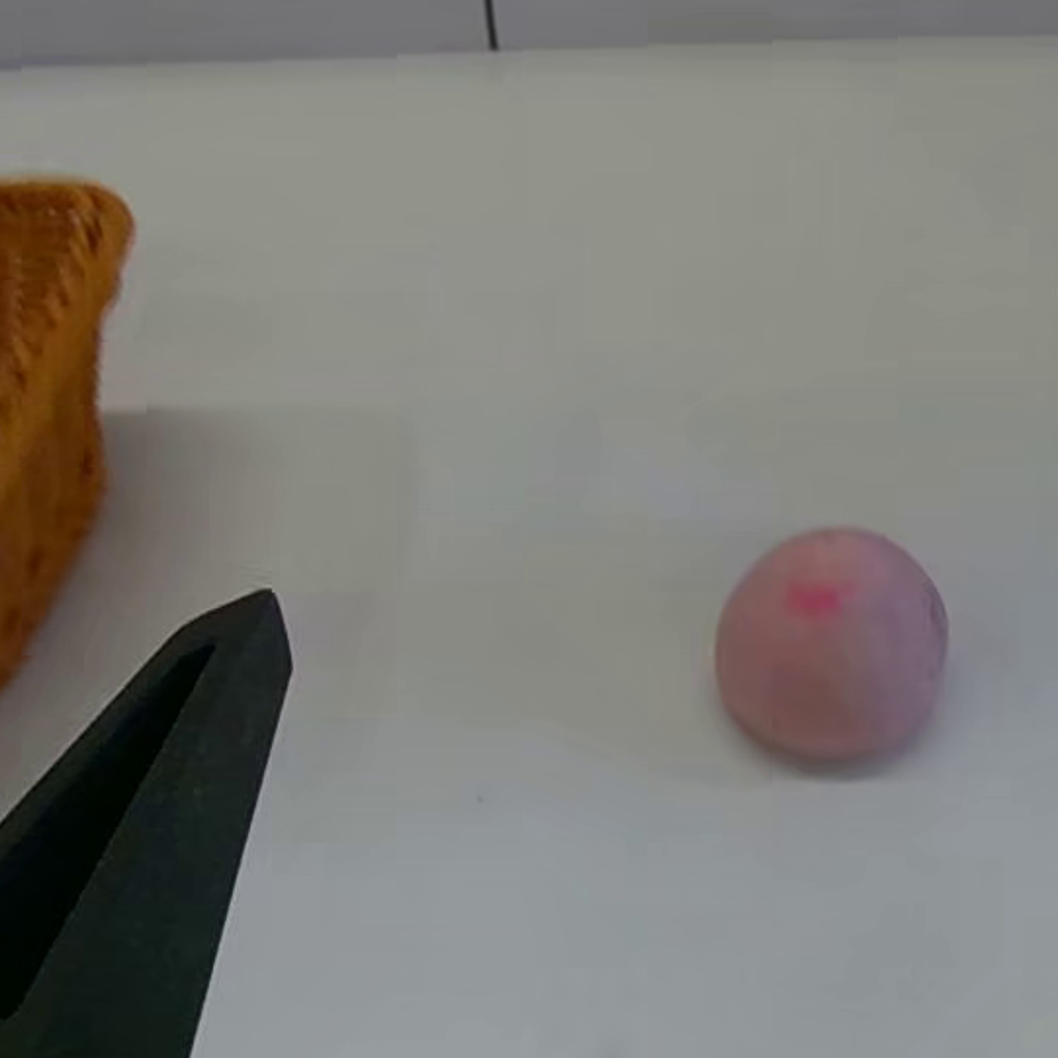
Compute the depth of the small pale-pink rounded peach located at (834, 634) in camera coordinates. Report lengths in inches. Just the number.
11.6

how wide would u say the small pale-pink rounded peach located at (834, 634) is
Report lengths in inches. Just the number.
2.2

